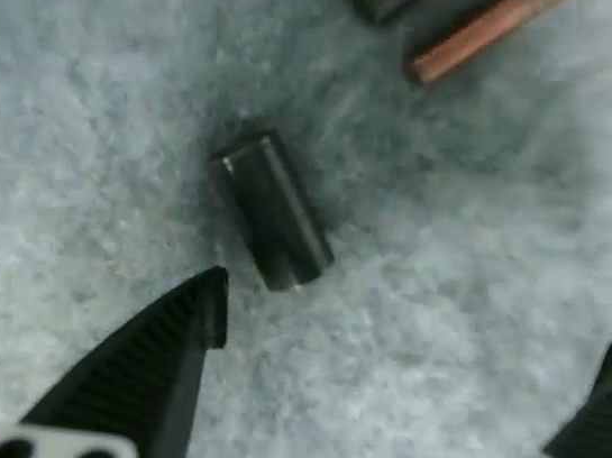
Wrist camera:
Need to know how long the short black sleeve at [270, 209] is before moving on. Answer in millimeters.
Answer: The real-world length of the short black sleeve at [270, 209] comes to approximately 37 mm.
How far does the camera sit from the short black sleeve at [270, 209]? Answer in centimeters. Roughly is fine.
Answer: The range from the camera to the short black sleeve at [270, 209] is 11 cm.
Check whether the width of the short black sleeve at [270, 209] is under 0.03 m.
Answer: Yes
